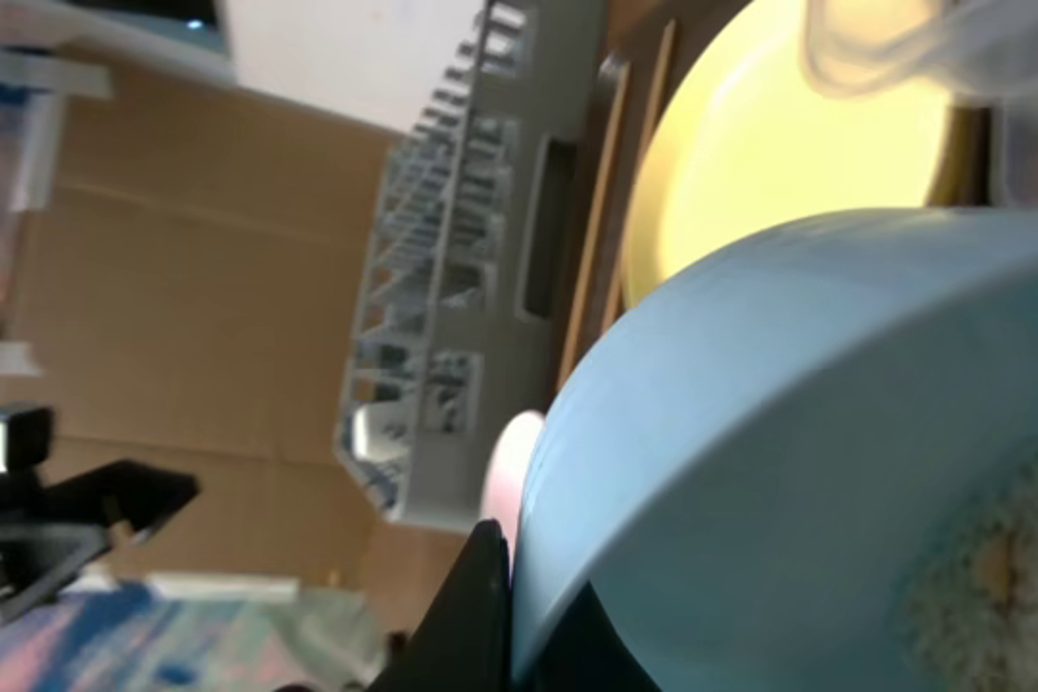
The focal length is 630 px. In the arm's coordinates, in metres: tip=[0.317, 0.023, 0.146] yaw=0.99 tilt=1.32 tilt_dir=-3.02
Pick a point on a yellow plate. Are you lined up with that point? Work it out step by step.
Yellow plate: pixel (773, 152)
Where the gripper would land if lowered straight down: (862, 581)
Offset right in the image ≈ -0.074 m
Offset up in the image ≈ 0.189 m
Image right, in the arm's axes = (cos(yaw), sin(yaw)) = (cos(0.99), sin(0.99)) = (0.549, 0.836)
Image up, in the arm's axes = (-sin(yaw), cos(yaw)) = (-0.836, 0.549)
Move = offset right × image right + offset up × image up = -0.074 × (0.549, 0.836) + 0.189 × (-0.836, 0.549) = (-0.199, 0.042) m
New position = tip + move = (0.317, 0.023) + (-0.199, 0.042) = (0.118, 0.065) m
Distance to move = √((-0.199)² + 0.042²) = 0.203 m
Lined up (within 0.02 m)? 0.203 ≥ 0.02, so no
